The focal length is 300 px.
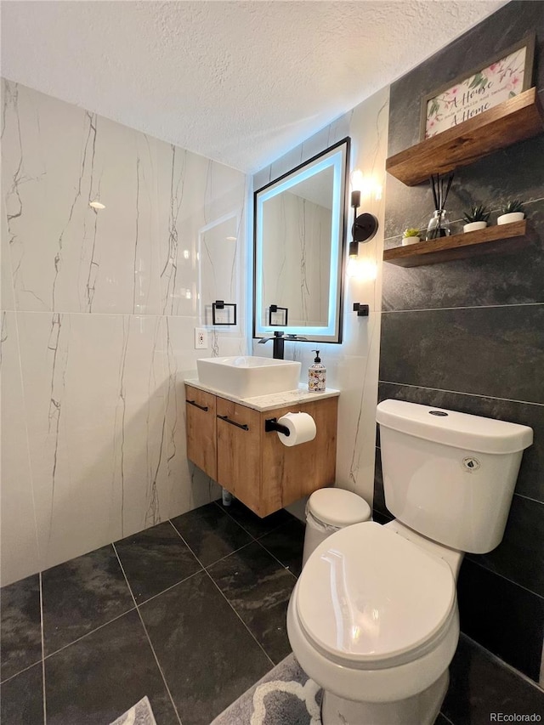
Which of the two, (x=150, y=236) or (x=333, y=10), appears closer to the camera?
(x=333, y=10)

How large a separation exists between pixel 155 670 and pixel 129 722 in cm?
14

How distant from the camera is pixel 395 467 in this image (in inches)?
43.9

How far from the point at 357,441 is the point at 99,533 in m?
1.44

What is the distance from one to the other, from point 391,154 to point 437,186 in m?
0.29

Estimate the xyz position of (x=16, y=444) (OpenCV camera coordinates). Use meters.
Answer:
(-1.14, 0.37, 1.33)

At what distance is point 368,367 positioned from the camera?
4.58 ft

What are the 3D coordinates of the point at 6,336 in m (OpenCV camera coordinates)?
(-1.14, -0.11, 1.27)

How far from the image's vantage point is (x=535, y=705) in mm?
926

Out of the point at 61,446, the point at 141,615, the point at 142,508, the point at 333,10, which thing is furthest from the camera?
the point at 142,508

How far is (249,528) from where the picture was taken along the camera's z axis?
174cm

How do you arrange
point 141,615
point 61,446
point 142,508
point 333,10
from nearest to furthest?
point 333,10, point 141,615, point 61,446, point 142,508

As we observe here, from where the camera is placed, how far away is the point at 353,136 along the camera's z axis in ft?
4.62

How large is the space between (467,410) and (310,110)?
4.98ft

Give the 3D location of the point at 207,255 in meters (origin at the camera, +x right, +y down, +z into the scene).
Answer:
(-0.39, -0.66, 1.82)

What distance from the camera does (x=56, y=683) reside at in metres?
0.98

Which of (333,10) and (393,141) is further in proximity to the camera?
(393,141)

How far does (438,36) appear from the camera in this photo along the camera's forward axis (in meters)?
1.06

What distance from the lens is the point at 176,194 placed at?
1.68 metres

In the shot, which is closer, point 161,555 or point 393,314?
point 393,314

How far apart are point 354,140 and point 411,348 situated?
1.02 metres

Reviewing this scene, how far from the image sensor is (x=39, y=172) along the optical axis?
4.25 feet

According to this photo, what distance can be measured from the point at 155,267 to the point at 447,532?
176 cm
